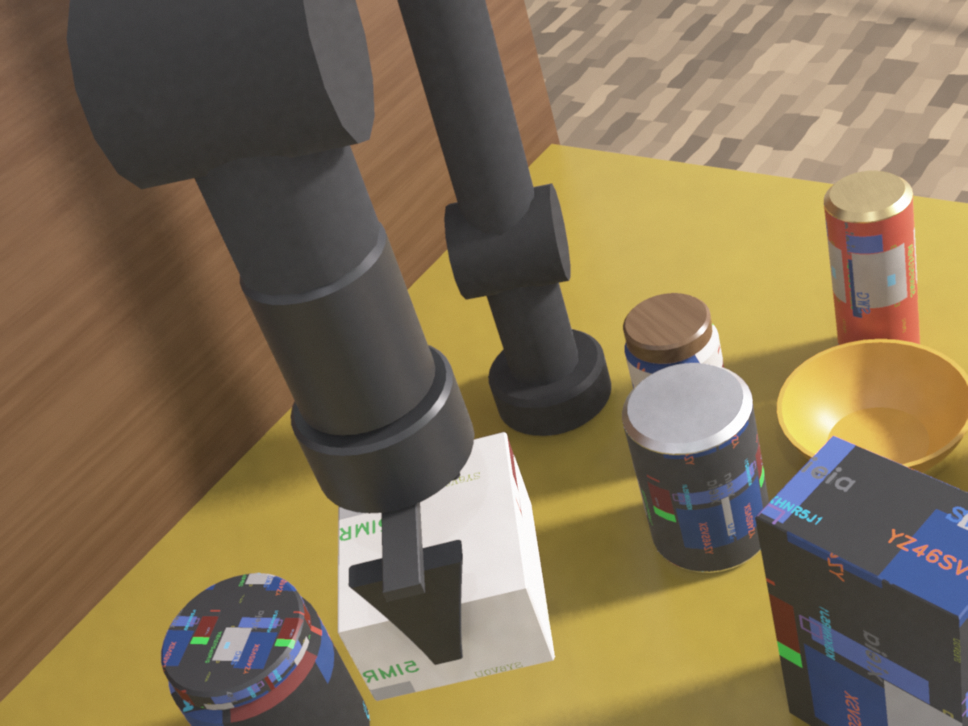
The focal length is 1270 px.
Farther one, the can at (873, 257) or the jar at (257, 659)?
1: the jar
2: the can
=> 2
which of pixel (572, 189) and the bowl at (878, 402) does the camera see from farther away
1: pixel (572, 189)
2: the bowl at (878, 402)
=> 1
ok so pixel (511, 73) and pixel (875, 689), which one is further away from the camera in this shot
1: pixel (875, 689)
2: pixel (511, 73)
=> 2
